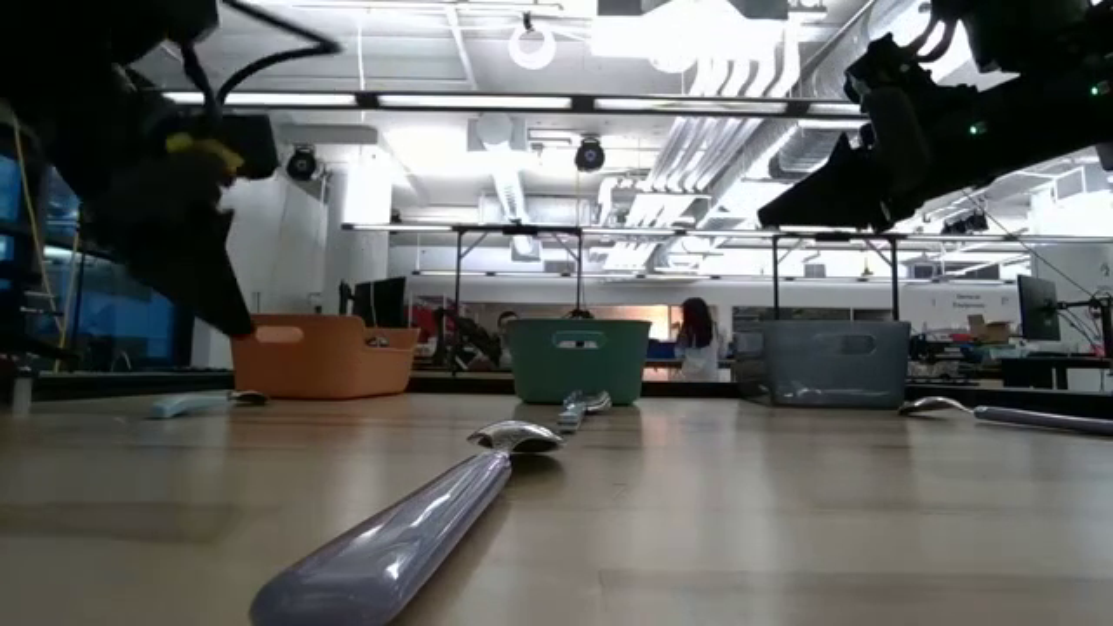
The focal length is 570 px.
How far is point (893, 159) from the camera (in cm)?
31.2
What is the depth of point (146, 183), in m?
0.26
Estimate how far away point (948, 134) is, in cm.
35.5
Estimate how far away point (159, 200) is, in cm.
26.2
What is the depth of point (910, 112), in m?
0.31
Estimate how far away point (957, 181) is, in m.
0.37
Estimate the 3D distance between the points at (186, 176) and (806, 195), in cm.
37.9
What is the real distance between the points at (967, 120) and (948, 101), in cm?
1.8
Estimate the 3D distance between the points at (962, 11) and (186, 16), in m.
0.46
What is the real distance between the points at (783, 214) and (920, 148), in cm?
11.5
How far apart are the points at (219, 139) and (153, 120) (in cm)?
3.3
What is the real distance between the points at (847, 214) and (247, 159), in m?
0.39
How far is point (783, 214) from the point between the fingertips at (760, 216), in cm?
1.9
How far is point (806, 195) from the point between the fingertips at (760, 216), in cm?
3.6
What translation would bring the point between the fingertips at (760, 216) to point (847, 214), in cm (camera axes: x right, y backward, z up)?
4.2, 4.6, -0.7
